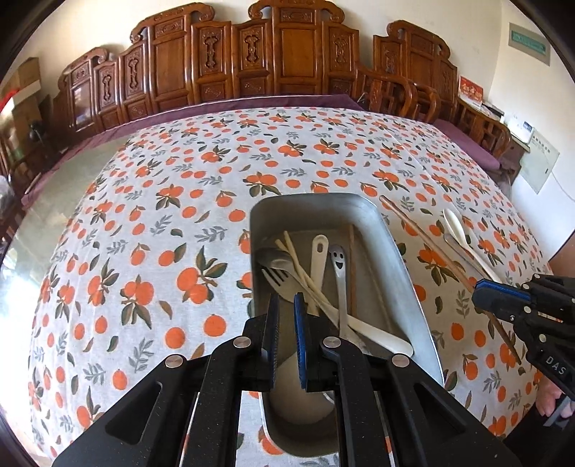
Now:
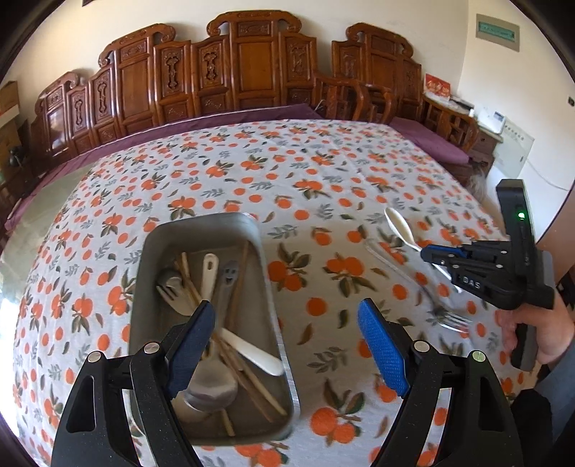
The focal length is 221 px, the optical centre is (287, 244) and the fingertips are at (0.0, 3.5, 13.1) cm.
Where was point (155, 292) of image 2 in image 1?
[258, 275]
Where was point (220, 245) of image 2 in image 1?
[320, 227]
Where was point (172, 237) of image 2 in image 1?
[273, 213]
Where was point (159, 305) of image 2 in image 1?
[259, 291]
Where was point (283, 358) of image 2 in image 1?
[417, 342]
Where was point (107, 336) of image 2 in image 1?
[180, 330]
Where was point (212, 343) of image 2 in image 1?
[340, 329]
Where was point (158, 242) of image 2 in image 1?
[259, 217]
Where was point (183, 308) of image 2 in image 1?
[290, 294]
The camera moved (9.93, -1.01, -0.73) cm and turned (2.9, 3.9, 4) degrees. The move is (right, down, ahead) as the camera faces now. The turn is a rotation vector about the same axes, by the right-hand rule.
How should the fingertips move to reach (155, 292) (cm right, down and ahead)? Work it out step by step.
Match in image 1: (258, 275)
Lens distortion: too large to triangulate
Depth ≈ 19.5 cm
Right of the camera ≈ -13.5 cm
Down from the camera ≈ 4.9 cm
From the fingertips = (right, down, depth) - fingertips = (-13.5, 4.9, 19.5) - (0.0, 3.5, 13.1) = (-13.5, 1.4, 6.4) cm
Would closing now pinch that exact spot? no
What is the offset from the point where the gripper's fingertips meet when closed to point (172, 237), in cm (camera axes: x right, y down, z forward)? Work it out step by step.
Match in image 1: (273, 213)
Lens distortion: too large to triangulate
Depth ≈ 22.1 cm
Right of the camera ≈ -12.6 cm
Down from the camera ≈ -0.8 cm
From the fingertips = (right, down, depth) - fingertips = (-12.6, -0.8, 22.1) - (0.0, 3.5, 13.1) = (-12.6, -4.3, 9.0) cm
Would closing now pinch that exact spot? no
